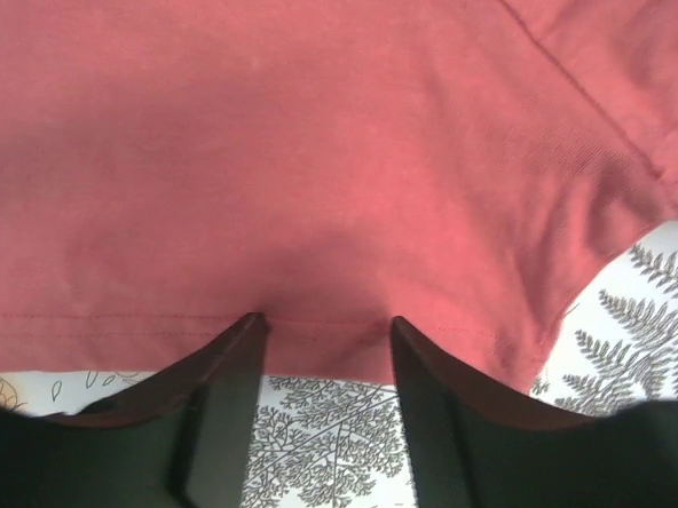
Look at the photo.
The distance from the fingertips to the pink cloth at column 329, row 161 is 5.3 centimetres.
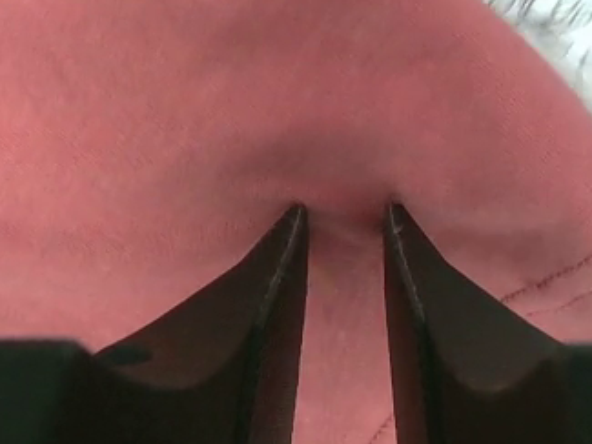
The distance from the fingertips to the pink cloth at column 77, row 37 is 6.3 centimetres.
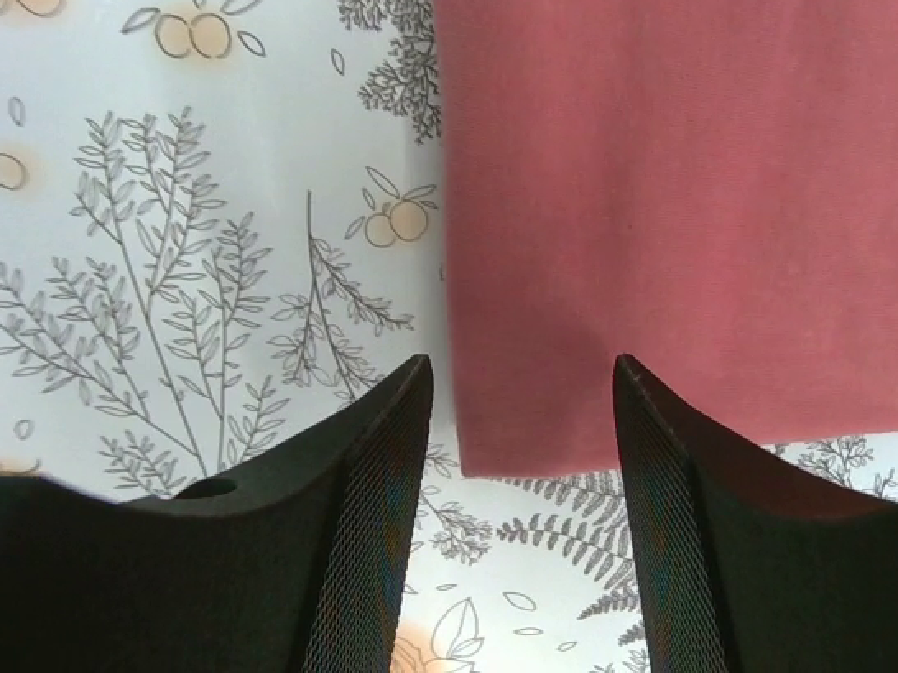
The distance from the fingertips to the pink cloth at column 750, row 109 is 8.3 centimetres.
